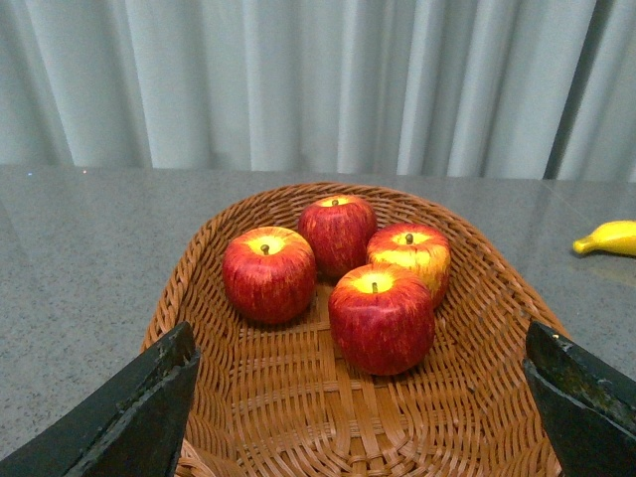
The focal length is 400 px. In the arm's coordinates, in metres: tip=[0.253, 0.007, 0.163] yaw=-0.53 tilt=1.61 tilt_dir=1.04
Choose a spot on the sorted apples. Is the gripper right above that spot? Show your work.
Sorted apples: at (381, 316)
Spot straight below the gripper: below the image
Offset right in the image: about 0.032 m
Offset up in the image: about 0.111 m
Image right, in the arm's axes = (cos(yaw), sin(yaw)) = (cos(-0.53), sin(-0.53)) = (0.863, -0.506)
Image up, in the arm's axes = (-sin(yaw), cos(yaw)) = (0.506, 0.863)
Move = offset right * image right + offset up * image up = 0.032 * (0.863, -0.506) + 0.111 * (0.506, 0.863) = (0.084, 0.080) m
Target = tip + move = (0.253, 0.007) + (0.084, 0.080) = (0.337, 0.087) m
Distance to move = sqrt(0.084^2 + 0.080^2) = 0.116 m
Lined up (within 0.02 m)? 0.116 >= 0.02, so no
